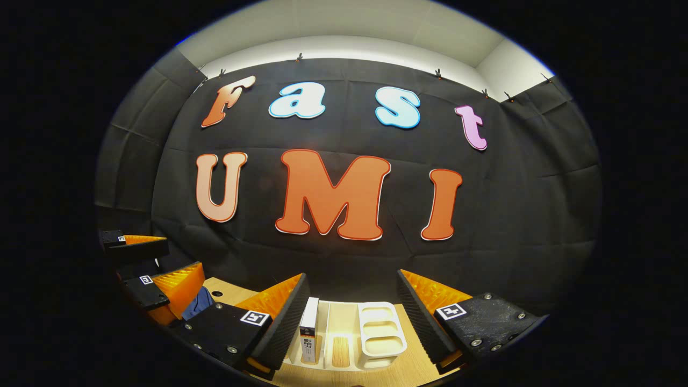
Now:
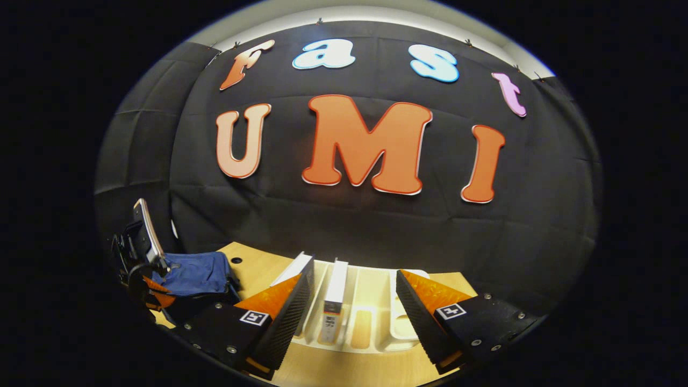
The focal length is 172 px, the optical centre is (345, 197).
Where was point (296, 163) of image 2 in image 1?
[270, 212]
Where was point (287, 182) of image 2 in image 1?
[262, 229]
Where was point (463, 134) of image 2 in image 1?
[420, 179]
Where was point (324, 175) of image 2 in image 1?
[295, 225]
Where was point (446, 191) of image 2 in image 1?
[406, 233]
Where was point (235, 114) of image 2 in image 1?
[214, 158]
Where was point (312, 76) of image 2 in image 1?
[285, 125]
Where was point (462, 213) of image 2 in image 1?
[424, 251]
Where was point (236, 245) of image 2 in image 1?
[215, 280]
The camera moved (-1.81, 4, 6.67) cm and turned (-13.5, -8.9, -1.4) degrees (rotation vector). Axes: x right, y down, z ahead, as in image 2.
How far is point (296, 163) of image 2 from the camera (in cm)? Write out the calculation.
In image 1: (270, 212)
Lens distortion: small
Corrected for the turn = (270, 212) rotated by (13.5, 8.9, 1.4) degrees = (300, 170)
Disparity in y = 170 - 163 = 7 px, too small to triangulate
Estimated depth: about 50.7 cm
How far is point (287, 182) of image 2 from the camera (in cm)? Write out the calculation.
In image 1: (262, 229)
Lens distortion: too large to triangulate
Estimated depth: about 53.3 cm
